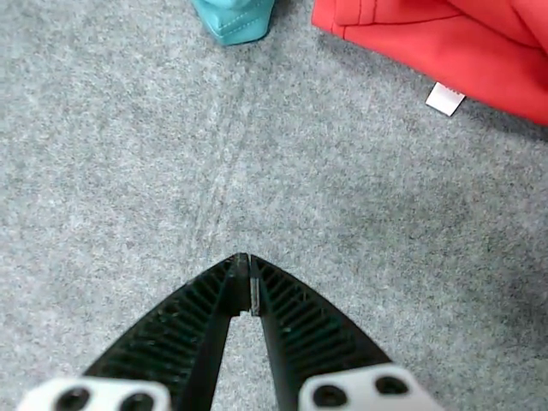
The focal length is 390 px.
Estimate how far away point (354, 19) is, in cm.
17.5
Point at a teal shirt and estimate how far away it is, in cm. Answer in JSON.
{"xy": [234, 16], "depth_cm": 18.2}
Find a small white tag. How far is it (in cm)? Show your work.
Location: (443, 98)
Edge pixels: (431, 92), (458, 106)
Apparent span = √((458 - 431)² + (106 - 92)²) = 30 px
Real span ≈ 1.5 cm
Distance from the camera = focal length × real span / apparent span = 390 × 1.5 / 30 = 19.5 cm
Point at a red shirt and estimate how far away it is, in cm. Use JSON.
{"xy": [445, 43], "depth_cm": 17.8}
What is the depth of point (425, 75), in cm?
19.6
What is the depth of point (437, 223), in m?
0.198
